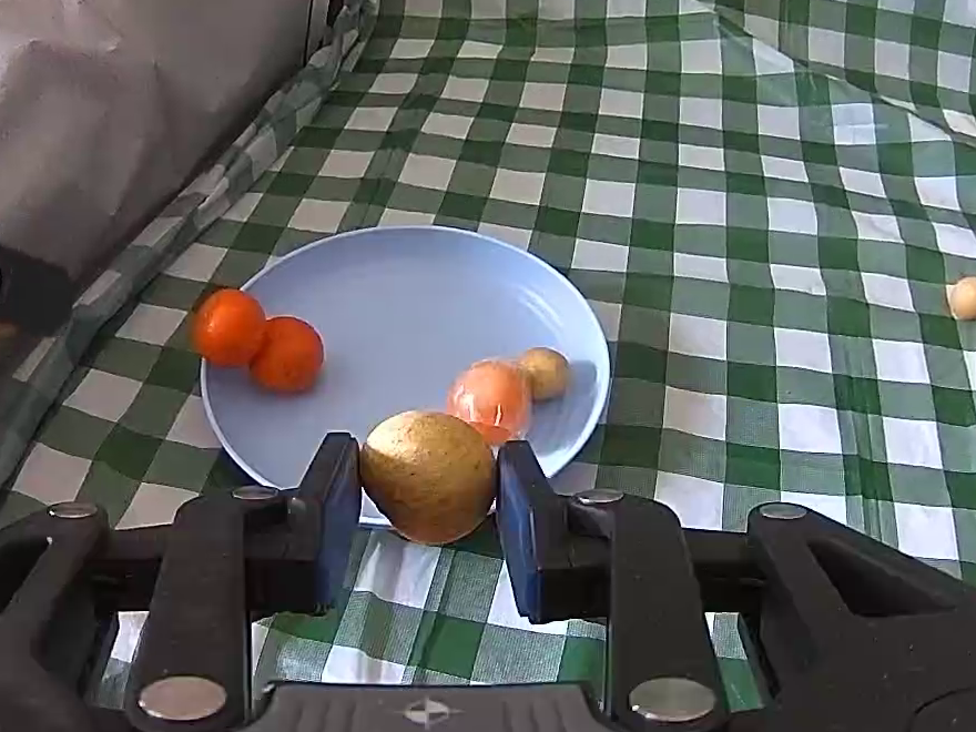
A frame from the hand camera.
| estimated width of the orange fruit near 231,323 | 4 centimeters |
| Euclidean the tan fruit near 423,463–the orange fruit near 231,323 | 27 centimeters |
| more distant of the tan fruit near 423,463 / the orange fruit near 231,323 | the orange fruit |
